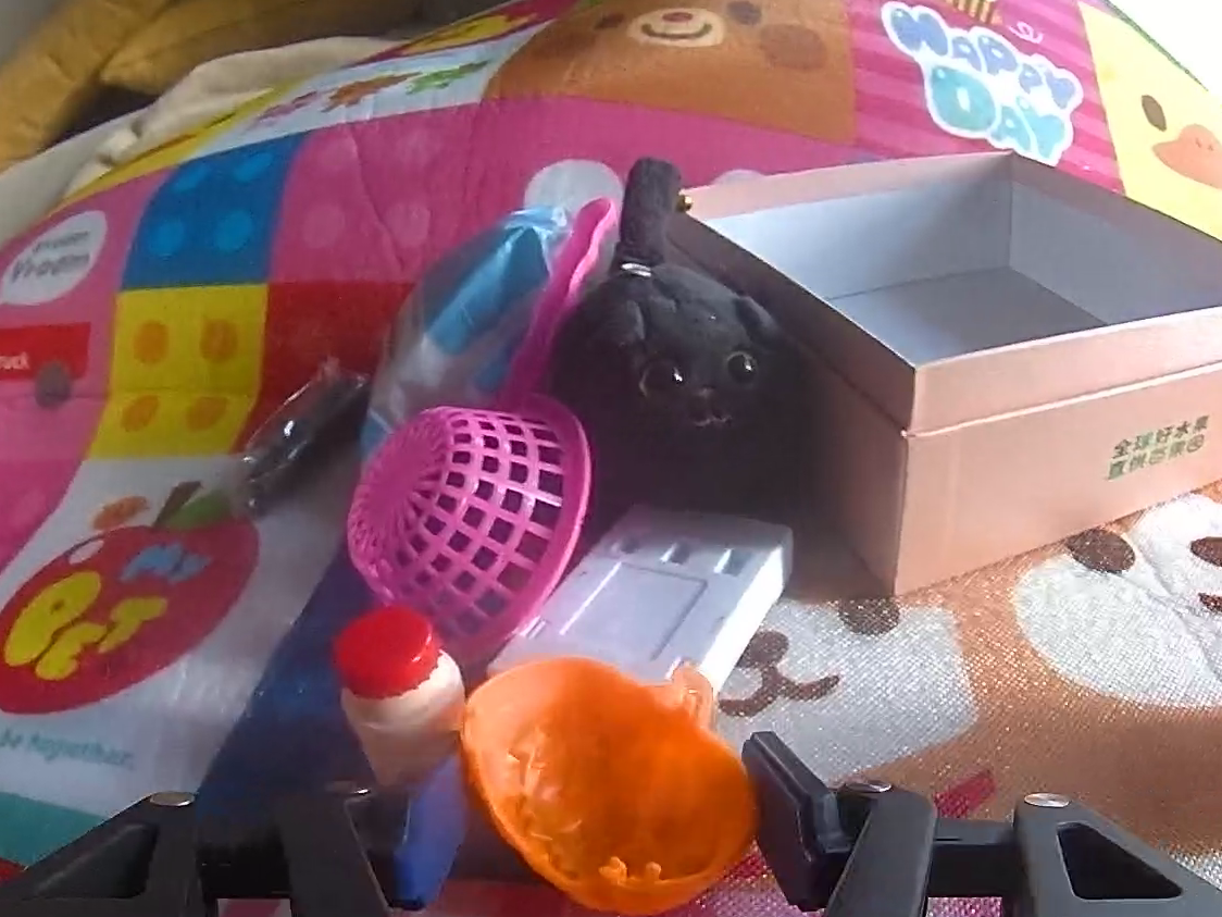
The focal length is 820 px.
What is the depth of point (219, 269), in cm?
36.3
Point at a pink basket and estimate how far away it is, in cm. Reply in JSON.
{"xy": [466, 515], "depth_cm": 19.1}
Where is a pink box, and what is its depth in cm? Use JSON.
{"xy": [1039, 357], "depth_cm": 17.6}
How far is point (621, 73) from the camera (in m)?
0.356
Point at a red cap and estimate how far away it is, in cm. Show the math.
Position in the image: (382, 652)
Edge pixels: (338, 675), (434, 631)
Size in pixels = sqrt((434 - 338)**2 + (675 - 631)**2) = 106 px
Real size ~ 2.1 cm
Distance from the camera = focal length * real size / size in pixels = 820 * 2.1 / 106 = 16.2 cm
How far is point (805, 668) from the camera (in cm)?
19.4
